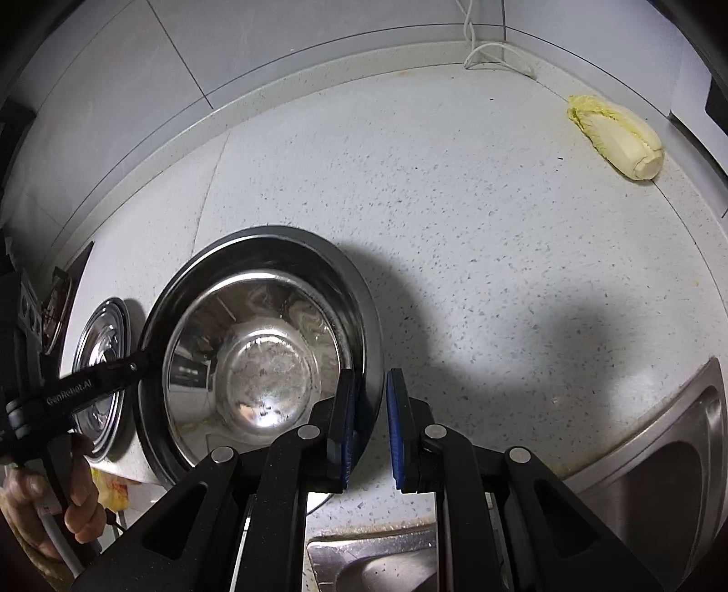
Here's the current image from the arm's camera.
* **the surface at (310, 239) to the surface at (429, 533) straight line:** 7.2 inches.
* **the surface at (190, 346) camera range:** 6.8 inches.
* **d_depth(the surface at (453, 106), the surface at (429, 533)):** 6.1 inches.
* **distance camera to the surface at (417, 242):** 7.9 inches.
* **distance camera to the surface at (471, 328):** 6.5 inches.
* **the surface at (310, 239) distance to camera:** 6.0 inches.
* **the surface at (167, 220) distance from viewpoint:** 12.3 inches.
